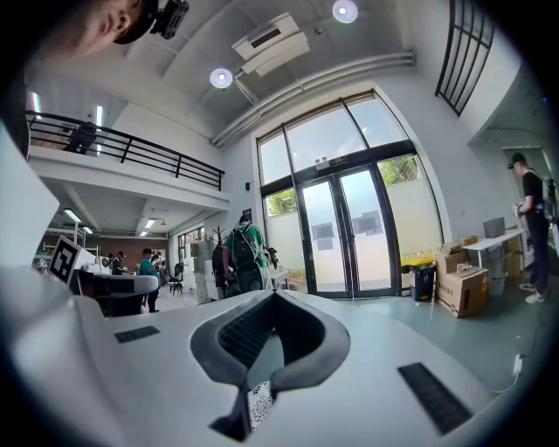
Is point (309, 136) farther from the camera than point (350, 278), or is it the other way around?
Point (309, 136).
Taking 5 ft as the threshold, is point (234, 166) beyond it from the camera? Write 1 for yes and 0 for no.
1
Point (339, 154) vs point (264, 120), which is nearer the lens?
Point (339, 154).
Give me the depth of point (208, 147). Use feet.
10.8 ft.
